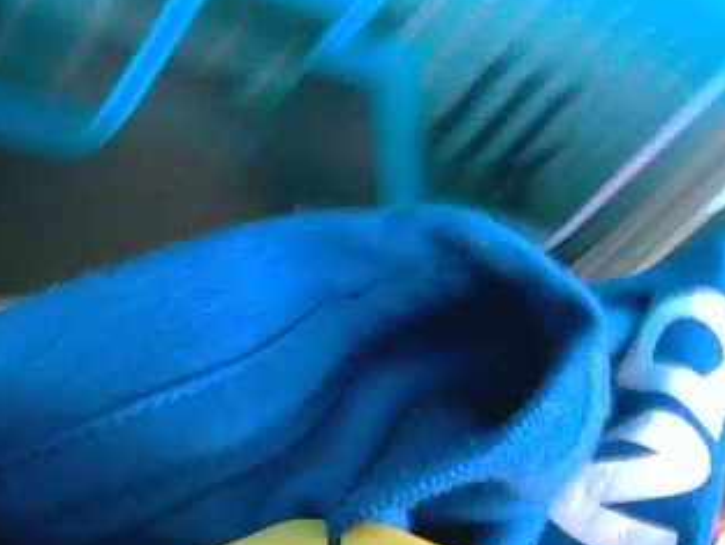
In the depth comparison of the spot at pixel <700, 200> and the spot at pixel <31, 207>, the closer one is the spot at pixel <31, 207>.
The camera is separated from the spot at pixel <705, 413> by 0.17 m.
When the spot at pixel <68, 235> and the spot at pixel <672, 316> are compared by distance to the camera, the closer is the spot at pixel <672, 316>.
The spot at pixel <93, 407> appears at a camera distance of 0.11 m.
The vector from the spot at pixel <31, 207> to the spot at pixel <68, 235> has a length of 0.04 m.
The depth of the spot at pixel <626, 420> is 0.16 m.
